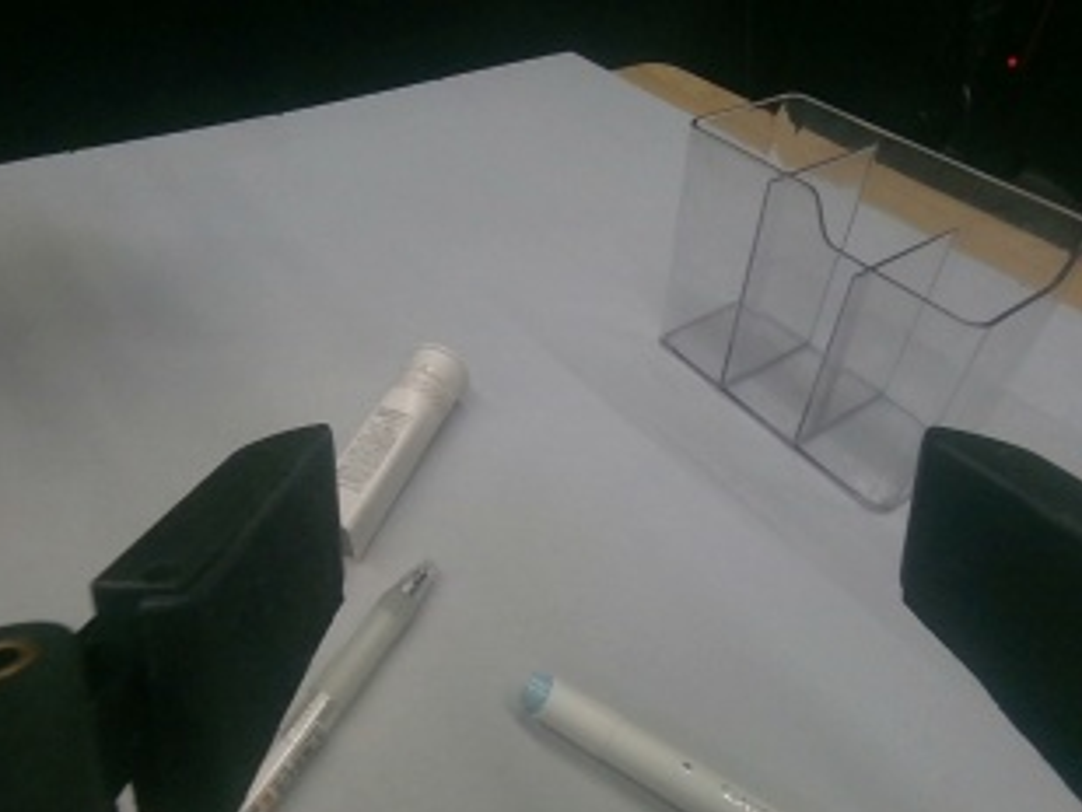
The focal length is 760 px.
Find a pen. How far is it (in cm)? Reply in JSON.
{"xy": [313, 715], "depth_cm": 21.1}
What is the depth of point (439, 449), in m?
0.294
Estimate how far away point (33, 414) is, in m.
0.296
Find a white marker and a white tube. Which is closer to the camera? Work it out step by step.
White marker: pixel (593, 726), depth ≈ 20.9 cm
White tube: pixel (386, 446), depth ≈ 26.4 cm
Compare the depths: 20.9 < 26.4
Answer: white marker
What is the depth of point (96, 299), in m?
0.353
